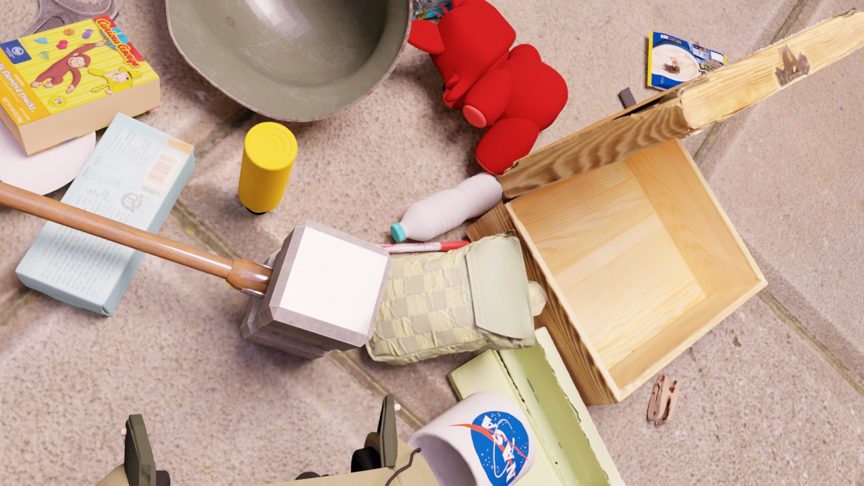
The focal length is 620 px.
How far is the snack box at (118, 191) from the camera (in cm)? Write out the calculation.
Endpoints: (157, 129), (60, 300)
Real size ≈ 18.0 cm
Size in the image = √((157 − 60)² + (300 − 129)²) = 197 px
Distance from the camera = focal length × real size / size in the image = 620 × 18.0 / 197 = 56.6 cm
